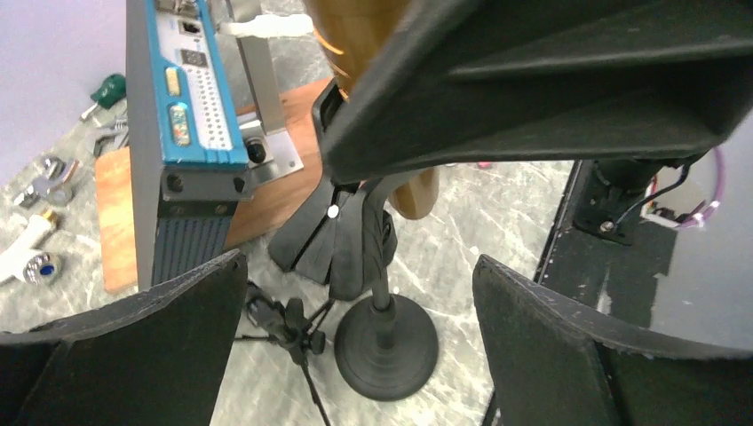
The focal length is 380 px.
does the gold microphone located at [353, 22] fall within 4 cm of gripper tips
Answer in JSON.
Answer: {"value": false}
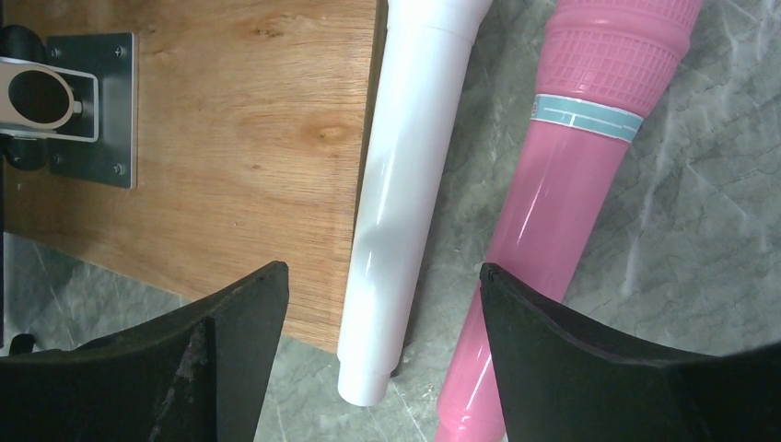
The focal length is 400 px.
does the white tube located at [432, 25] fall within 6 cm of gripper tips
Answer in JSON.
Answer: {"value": false}
